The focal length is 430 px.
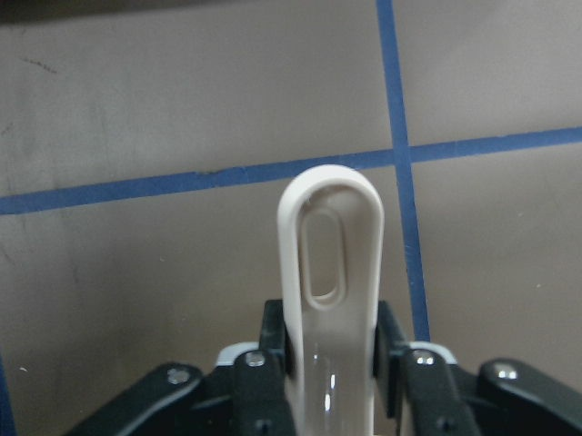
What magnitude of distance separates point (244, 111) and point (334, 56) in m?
0.06

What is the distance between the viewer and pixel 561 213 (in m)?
0.27

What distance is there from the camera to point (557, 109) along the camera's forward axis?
0.26 metres

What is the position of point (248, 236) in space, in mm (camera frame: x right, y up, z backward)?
(-28, -11, -238)

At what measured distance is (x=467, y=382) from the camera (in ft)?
0.35

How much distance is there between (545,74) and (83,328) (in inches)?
12.09

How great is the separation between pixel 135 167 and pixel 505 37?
22.9cm

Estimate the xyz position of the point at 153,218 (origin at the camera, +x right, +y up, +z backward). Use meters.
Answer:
(-0.079, -0.001, -0.230)

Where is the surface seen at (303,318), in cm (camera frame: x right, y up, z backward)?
(0.2, -3.6, -14.9)

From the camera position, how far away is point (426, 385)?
0.292 ft

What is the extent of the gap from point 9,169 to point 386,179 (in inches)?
7.95

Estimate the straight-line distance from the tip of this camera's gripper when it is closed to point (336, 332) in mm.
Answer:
11

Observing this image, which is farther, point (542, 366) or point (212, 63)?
point (542, 366)

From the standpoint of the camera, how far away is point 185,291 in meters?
0.23

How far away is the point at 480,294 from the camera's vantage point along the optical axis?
0.861ft

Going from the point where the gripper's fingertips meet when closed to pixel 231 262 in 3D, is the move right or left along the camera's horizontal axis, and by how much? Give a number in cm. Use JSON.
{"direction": "left", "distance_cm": 4.9}

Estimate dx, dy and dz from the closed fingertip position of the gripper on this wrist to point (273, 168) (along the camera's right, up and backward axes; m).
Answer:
(-0.026, 0.066, -0.079)

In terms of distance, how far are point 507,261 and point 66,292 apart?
0.841 ft

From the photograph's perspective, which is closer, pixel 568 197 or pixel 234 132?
pixel 234 132

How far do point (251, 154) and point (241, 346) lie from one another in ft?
0.44

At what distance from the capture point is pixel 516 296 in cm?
26.6

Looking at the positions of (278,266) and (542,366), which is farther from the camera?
(542,366)

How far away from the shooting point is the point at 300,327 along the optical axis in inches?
5.40

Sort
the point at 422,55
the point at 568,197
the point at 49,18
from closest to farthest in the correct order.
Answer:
the point at 49,18 < the point at 422,55 < the point at 568,197

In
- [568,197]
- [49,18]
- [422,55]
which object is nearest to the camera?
[49,18]

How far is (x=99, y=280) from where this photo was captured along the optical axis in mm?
228

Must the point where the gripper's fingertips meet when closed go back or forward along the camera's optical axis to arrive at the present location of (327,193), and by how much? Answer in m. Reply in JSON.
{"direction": "back", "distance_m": 0.029}
